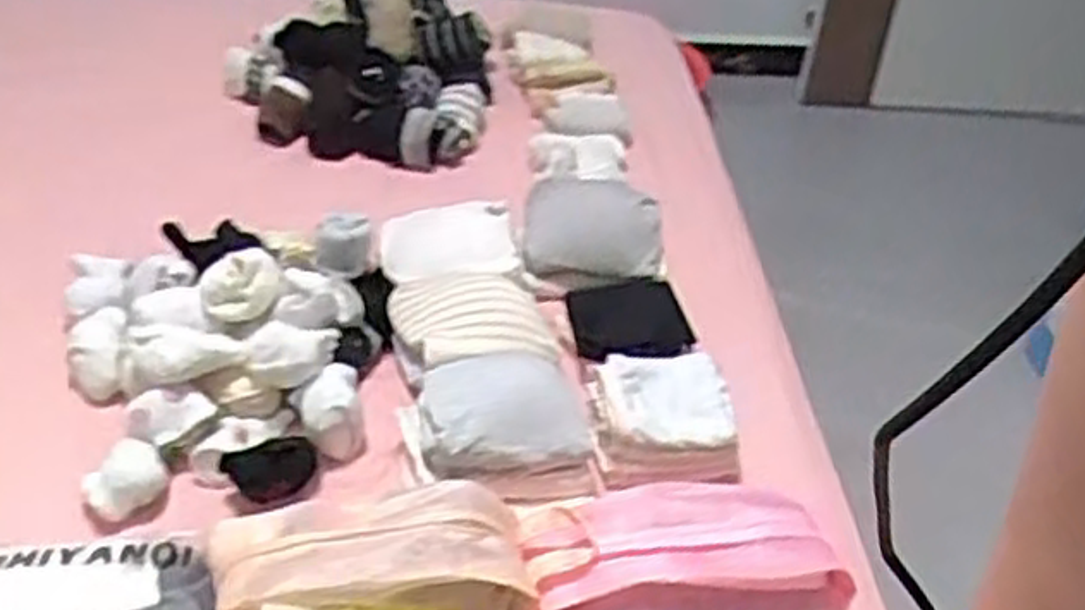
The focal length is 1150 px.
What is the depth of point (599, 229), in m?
1.127
